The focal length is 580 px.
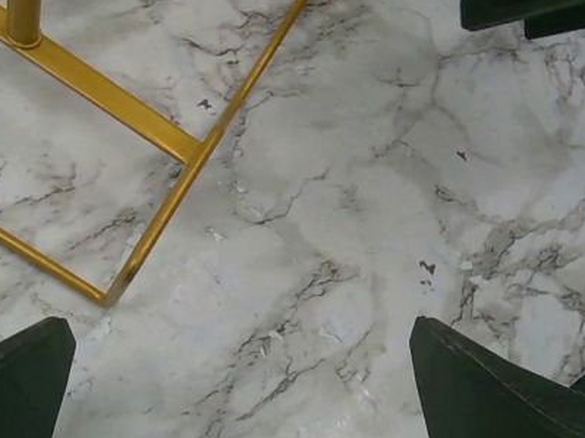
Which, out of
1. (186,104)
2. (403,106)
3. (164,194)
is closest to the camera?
(164,194)

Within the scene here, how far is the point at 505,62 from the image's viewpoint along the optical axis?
1.274 ft

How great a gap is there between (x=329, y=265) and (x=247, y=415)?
81 mm

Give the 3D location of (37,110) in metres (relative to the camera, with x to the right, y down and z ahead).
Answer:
(-0.107, -0.045, 0.239)

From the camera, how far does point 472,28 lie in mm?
233

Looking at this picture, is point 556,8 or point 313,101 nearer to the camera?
point 556,8

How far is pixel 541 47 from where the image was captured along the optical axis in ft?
1.355

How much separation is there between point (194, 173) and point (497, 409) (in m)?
0.141

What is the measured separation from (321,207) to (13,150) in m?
0.139

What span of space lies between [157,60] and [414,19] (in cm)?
17.3

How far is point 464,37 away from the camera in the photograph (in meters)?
0.380

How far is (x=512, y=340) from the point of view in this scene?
0.303 meters

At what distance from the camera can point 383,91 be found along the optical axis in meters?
0.330

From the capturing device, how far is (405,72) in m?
0.344

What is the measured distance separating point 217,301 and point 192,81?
0.108m

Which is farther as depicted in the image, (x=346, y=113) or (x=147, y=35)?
(x=346, y=113)

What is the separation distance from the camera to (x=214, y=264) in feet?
0.810

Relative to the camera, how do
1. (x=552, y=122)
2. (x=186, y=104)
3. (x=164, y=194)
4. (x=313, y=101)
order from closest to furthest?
(x=164, y=194)
(x=186, y=104)
(x=313, y=101)
(x=552, y=122)

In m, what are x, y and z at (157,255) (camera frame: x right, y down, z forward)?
(-0.057, 0.015, 0.238)

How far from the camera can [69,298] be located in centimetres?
21.6

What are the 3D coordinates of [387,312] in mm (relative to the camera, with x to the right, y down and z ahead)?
(45, 45, 276)

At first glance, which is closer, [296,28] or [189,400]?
[189,400]

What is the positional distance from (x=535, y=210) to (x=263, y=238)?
0.592 ft
